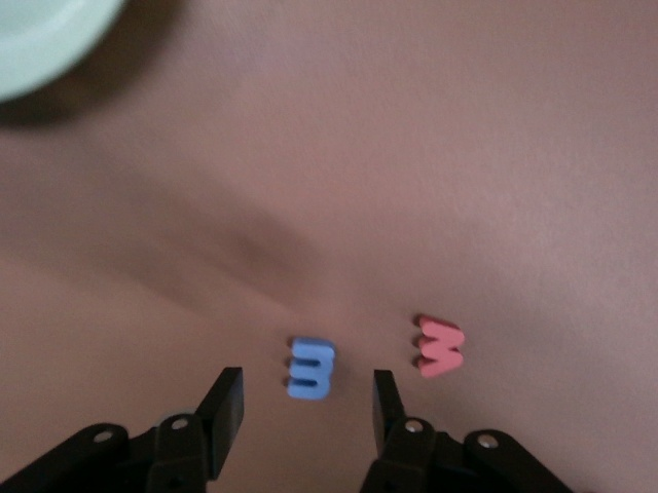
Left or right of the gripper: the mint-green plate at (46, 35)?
left

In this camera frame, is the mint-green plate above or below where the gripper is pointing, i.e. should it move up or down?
up

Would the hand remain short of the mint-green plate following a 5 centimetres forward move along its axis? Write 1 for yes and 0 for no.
0

